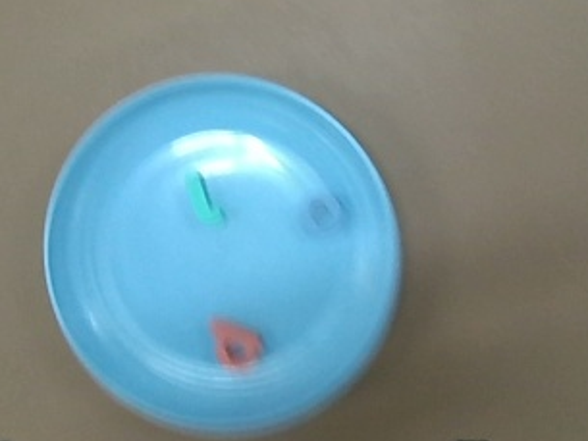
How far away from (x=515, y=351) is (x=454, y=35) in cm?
18.2

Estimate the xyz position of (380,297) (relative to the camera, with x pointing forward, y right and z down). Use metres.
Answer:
(0.414, 0.047, 0.042)

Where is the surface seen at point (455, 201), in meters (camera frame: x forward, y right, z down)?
(0.423, 0.091, -0.011)

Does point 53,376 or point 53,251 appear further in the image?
point 53,376

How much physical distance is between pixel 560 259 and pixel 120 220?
0.250 meters

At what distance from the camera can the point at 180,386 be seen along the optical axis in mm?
433

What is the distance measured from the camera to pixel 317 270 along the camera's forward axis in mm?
426

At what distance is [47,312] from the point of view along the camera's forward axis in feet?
1.461

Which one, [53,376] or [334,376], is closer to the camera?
[334,376]

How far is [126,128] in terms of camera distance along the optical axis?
41.5cm

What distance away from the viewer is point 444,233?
0.425 meters

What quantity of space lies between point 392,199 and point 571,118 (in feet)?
0.357

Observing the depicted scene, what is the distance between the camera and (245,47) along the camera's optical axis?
42.2cm

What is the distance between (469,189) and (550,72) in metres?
0.079

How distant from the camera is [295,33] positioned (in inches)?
16.50

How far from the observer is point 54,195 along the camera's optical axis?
1.357 ft

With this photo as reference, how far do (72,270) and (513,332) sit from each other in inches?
9.94

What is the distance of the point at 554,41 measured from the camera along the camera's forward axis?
410 millimetres

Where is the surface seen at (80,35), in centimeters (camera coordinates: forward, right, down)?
(42.7, -12.5, -10.8)

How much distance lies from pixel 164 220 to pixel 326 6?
0.501 feet
